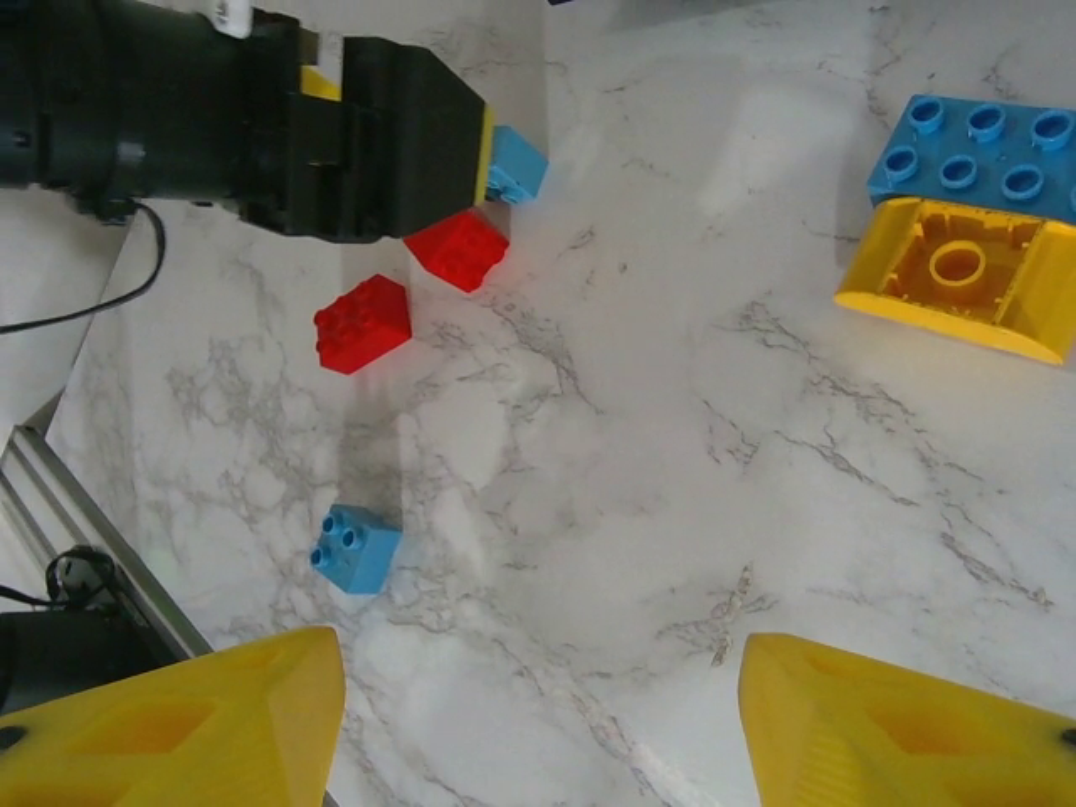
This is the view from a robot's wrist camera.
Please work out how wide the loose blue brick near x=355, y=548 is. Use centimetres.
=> 3.5
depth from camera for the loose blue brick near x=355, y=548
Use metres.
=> 0.295
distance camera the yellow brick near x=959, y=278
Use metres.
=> 0.184
